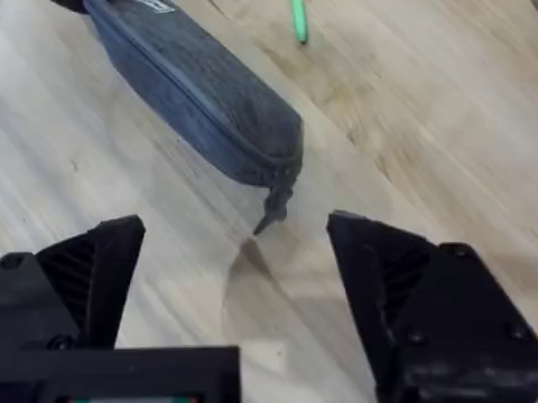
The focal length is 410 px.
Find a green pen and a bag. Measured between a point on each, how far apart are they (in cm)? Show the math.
Green pen: at (302, 34), depth ~ 36.8 cm
Bag: at (189, 78), depth ~ 29.3 cm
Gap in the image plane ~ 11.1 cm
Depth gap = 36.8 - 29.3 = 7.5 cm
Total distance = sqrt(gap in the image plane**2 + depth gap**2) = sqrt(11.1**2 + 7.5**2) = 13.4 cm
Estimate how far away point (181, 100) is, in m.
0.30
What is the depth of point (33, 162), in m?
0.43
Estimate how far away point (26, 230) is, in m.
0.42
